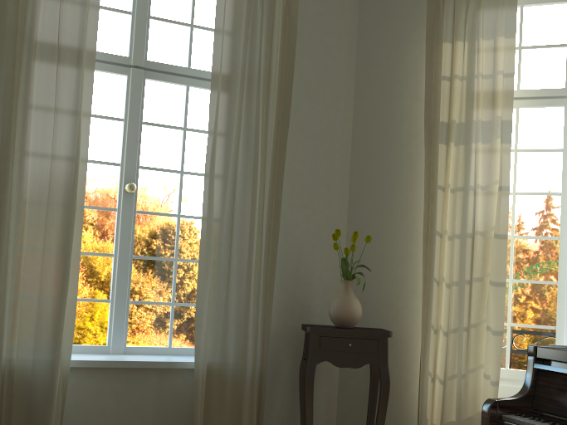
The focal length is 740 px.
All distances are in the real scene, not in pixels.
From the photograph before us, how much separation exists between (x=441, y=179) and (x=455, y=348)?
1046mm

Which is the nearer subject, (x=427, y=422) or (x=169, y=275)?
(x=427, y=422)

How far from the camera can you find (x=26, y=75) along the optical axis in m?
4.01

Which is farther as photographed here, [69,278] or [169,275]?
[169,275]

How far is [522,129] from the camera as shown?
4.99m

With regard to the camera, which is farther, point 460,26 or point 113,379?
point 460,26

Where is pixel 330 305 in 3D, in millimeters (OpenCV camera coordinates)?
(294, 575, 4564)

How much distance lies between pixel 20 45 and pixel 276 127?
1585 millimetres

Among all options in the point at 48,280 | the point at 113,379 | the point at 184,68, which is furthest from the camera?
the point at 184,68

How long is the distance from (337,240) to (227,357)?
112 centimetres

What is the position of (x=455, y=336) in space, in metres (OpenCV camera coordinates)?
(1.05, 0.76, 4.49)

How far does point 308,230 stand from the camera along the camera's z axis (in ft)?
16.0

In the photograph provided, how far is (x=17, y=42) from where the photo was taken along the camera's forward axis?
398 centimetres

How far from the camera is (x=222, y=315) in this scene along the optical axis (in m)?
4.45

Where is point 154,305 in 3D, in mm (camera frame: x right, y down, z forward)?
(-833, 605, 4729)

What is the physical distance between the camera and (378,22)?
16.7ft

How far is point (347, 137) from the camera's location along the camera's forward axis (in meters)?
5.04

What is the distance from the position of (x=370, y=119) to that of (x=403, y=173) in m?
0.43

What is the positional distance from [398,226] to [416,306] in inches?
21.2

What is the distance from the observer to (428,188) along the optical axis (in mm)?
4667

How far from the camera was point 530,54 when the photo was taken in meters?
5.03

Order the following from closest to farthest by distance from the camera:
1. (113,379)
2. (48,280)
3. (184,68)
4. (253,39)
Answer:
(48,280) → (113,379) → (253,39) → (184,68)

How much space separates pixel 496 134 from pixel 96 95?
2511mm
